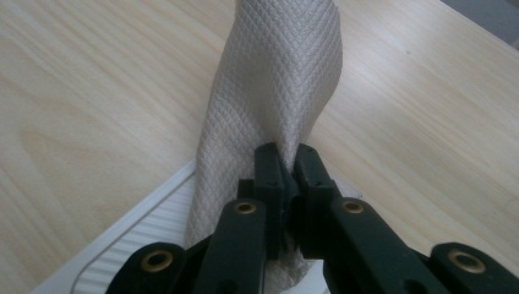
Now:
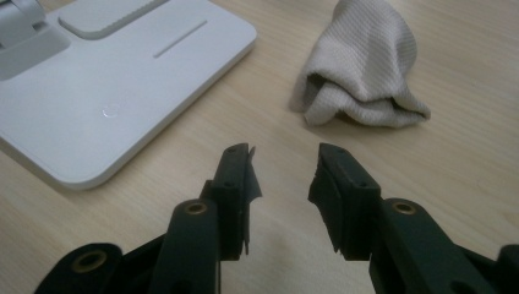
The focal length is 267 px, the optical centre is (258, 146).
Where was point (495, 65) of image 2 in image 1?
out of view
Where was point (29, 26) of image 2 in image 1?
out of view
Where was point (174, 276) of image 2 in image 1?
on the gripper
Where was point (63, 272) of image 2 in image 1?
on the gripper
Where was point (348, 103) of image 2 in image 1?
moved
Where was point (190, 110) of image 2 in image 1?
out of view
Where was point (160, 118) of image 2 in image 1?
out of view
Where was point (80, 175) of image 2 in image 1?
out of view
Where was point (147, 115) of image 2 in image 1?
out of view
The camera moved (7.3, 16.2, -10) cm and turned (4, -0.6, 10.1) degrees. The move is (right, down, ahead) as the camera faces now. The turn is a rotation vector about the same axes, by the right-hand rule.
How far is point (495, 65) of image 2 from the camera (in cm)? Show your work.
In image 1: out of view, so can't triangulate
Depth by eye ≈ 24.9 cm
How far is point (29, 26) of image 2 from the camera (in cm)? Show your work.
In image 1: out of view, so can't triangulate
Depth by eye ≈ 15.3 cm
